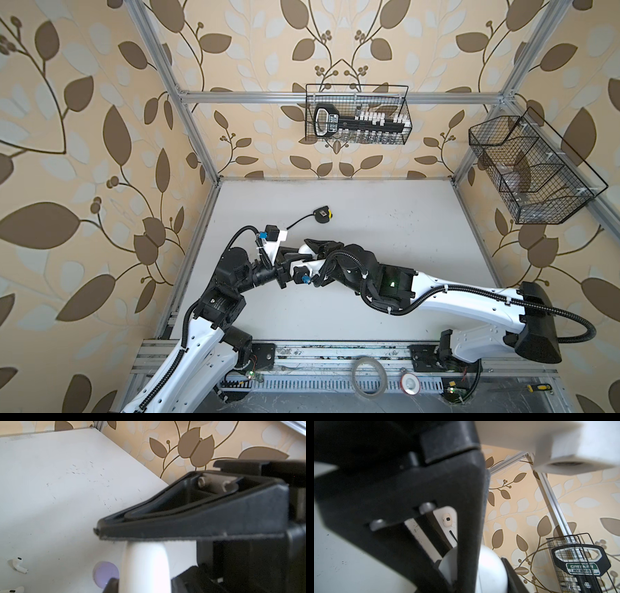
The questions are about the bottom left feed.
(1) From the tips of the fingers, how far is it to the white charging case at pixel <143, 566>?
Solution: about 0.026 m
